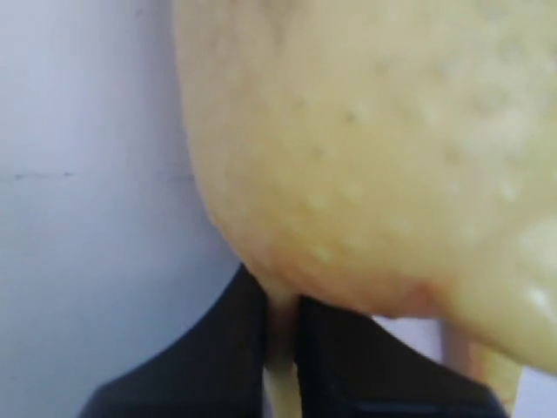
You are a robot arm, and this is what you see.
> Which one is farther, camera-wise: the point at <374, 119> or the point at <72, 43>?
My answer is the point at <72, 43>.
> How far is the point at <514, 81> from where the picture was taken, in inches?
Around 2.6 in.
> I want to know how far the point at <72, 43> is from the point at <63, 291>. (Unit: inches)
Roughly 3.1 in in a straight line.
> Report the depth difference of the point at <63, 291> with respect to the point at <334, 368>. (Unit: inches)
3.1 in behind.
